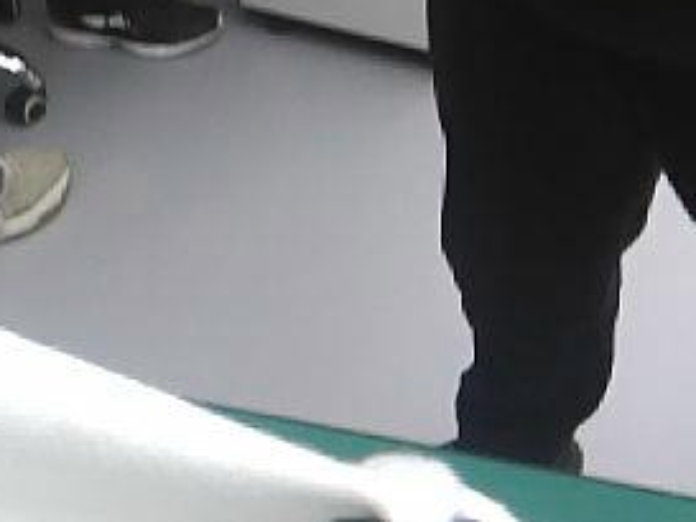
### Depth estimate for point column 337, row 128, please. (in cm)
174.9 centimetres

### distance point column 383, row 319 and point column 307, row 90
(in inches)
17.8 inches

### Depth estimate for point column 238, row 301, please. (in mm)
1534 millimetres

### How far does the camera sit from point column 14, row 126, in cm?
178.9 centimetres

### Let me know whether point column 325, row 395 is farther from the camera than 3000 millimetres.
Nope

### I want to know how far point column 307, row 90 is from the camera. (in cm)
181.0 centimetres

